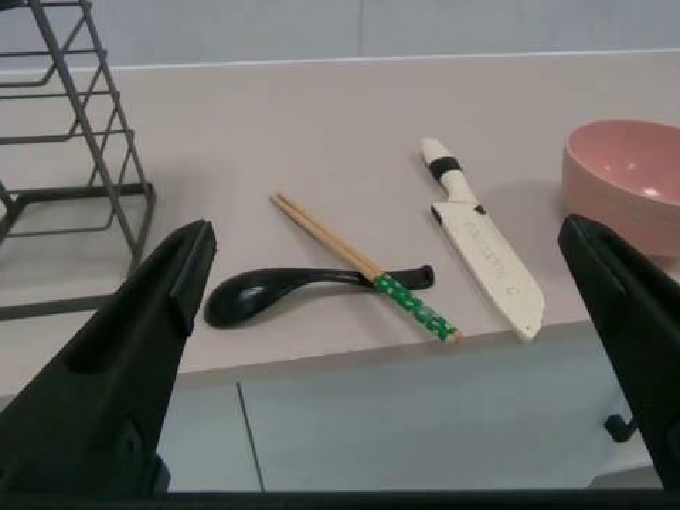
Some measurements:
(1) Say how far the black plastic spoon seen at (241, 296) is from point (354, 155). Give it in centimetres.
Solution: 25.7 cm.
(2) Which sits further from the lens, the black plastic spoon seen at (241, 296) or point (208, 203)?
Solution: Point (208, 203).
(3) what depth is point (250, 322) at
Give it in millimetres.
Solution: 321 mm.
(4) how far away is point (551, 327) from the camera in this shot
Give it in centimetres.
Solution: 31.5 cm.
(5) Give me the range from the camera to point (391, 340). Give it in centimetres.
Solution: 30.9 cm.
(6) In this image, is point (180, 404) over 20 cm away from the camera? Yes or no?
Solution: Yes.
